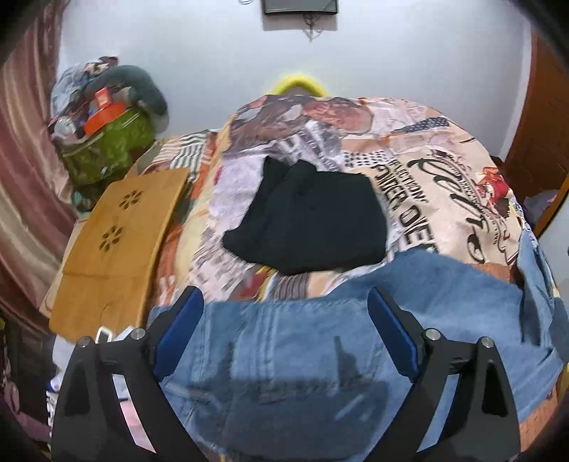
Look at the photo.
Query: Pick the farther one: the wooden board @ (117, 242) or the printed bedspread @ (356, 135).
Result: The printed bedspread.
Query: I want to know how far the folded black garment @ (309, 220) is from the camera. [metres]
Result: 0.375 m.
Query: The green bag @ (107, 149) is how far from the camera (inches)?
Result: 32.9 in.
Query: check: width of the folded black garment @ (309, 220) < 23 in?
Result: Yep.
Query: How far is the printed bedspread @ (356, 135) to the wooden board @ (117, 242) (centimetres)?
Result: 62.6 cm.
